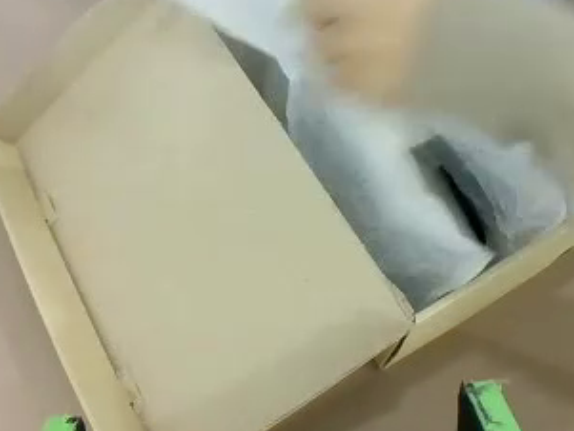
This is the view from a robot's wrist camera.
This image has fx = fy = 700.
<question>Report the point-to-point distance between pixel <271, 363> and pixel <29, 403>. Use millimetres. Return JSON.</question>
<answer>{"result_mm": 203}</answer>
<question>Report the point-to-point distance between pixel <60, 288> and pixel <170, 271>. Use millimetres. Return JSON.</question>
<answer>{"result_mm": 102}</answer>
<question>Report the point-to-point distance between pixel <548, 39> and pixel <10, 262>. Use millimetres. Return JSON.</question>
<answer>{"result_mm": 449}</answer>
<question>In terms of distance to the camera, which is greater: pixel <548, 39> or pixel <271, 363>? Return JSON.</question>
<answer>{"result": "pixel <271, 363>"}</answer>
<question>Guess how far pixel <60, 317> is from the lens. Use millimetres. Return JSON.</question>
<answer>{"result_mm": 500}</answer>
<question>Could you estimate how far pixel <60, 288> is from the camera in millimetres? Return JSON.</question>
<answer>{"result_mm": 522}</answer>
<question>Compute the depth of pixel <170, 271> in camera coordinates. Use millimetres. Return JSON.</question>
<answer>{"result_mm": 488}</answer>
